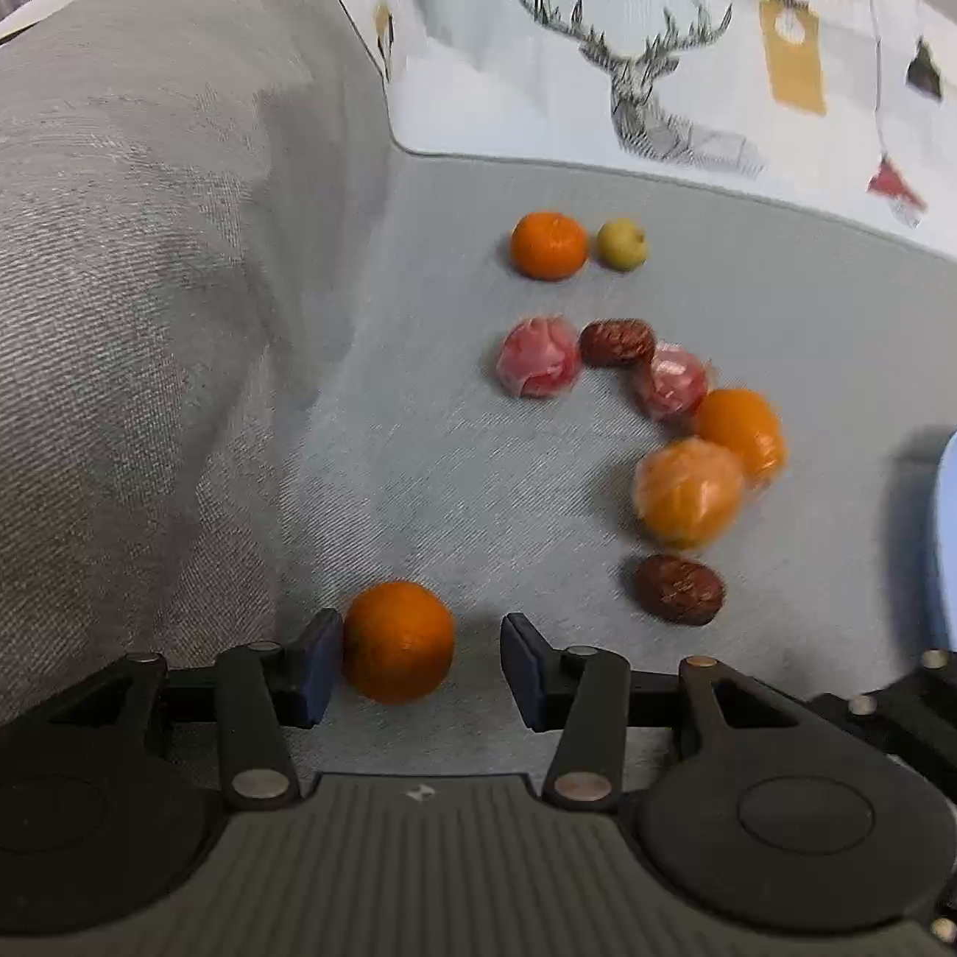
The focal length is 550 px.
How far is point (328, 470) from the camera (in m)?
0.21
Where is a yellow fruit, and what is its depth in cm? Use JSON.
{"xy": [688, 489], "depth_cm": 16.6}
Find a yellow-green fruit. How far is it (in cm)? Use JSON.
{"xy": [623, 247], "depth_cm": 24.3}
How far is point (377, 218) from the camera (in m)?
0.27
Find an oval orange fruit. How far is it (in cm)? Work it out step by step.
Location: (397, 629)
Edges: (395, 703), (402, 581)
Apparent size = sqrt((402 - 395)**2 + (703 - 581)**2) = 122 px
Physical size ~ 3.3 cm
Distance = focal length * physical size / apparent size = 550 * 3.3 / 122 = 14.9 cm
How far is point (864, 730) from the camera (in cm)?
10.8
